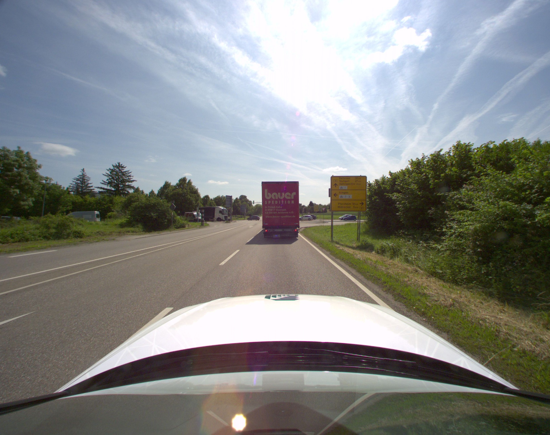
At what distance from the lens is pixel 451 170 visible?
30.1 feet

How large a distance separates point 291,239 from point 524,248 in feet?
33.8

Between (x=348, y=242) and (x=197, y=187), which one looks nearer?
(x=348, y=242)

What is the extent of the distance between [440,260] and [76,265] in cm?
1163

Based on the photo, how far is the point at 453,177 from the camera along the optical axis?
908 centimetres

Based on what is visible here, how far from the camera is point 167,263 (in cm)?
688

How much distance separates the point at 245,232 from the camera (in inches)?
770

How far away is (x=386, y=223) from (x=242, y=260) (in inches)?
506

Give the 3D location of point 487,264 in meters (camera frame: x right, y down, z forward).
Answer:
(5.30, 1.20, 5.22)

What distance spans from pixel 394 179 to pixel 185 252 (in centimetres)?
1463

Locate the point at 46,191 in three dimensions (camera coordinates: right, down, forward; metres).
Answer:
(-34.47, -3.56, 30.54)

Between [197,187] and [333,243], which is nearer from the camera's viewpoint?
[333,243]

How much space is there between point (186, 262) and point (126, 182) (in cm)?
7421

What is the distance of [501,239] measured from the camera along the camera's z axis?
5292mm

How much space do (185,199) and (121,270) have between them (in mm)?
39217

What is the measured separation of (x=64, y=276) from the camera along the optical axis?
5346mm

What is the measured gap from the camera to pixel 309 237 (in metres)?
14.6

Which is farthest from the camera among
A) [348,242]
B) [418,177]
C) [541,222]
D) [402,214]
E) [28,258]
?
[348,242]

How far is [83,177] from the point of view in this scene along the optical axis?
59160mm

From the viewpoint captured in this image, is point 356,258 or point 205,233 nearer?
point 356,258

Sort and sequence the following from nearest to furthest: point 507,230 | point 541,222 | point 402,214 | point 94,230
point 541,222, point 507,230, point 402,214, point 94,230

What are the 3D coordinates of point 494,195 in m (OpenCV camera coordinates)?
(5.88, -0.55, 5.60)

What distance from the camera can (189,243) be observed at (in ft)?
38.7
